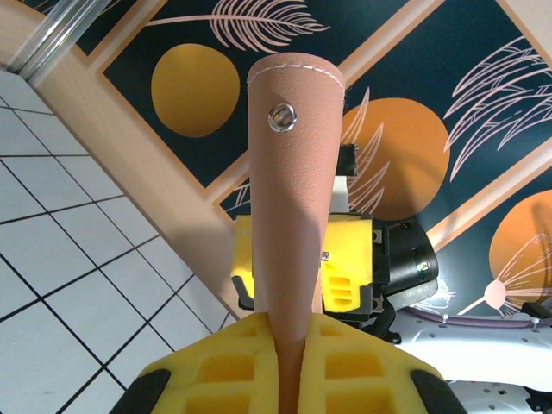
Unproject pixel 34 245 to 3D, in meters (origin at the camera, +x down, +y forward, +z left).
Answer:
(0.044, 0.403, 0.287)

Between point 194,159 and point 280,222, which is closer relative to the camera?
point 280,222

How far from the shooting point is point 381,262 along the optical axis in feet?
0.733

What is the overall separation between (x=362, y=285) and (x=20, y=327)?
338 millimetres

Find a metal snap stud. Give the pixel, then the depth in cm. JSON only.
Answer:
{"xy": [280, 116], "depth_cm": 7.9}

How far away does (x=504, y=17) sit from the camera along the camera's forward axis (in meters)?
0.589

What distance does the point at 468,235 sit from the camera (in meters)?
0.660

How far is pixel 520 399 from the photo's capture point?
0.346 metres

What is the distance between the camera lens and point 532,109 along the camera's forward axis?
1.996ft

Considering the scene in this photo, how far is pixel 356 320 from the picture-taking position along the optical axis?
0.687ft

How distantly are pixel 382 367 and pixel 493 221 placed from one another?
2.331ft

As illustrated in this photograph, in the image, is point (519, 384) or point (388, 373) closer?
point (388, 373)

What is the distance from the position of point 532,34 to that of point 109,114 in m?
0.798

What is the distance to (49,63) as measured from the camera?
674mm

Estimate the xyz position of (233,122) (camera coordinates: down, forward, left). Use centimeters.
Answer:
(-16.9, 66.9, 8.0)

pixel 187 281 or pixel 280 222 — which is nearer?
pixel 280 222

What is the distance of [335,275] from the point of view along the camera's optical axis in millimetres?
164

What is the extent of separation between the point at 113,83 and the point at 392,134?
556 millimetres
